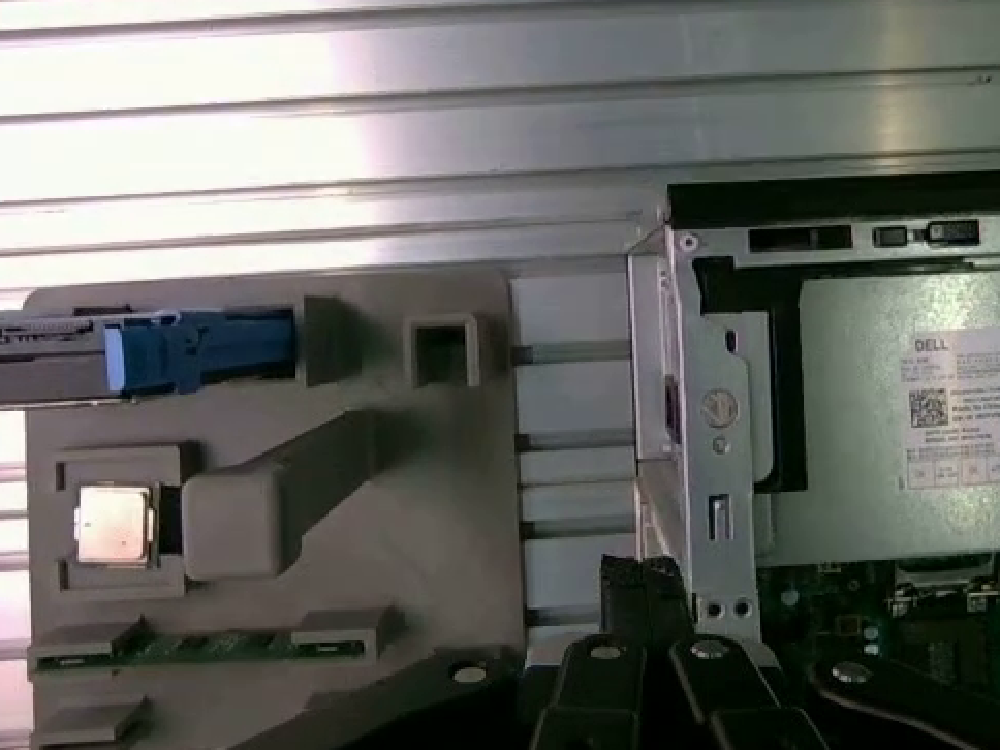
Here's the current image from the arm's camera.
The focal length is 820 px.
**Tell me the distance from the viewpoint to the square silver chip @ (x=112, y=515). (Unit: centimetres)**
34.8 centimetres

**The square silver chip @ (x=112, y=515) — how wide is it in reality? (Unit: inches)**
1.3 inches

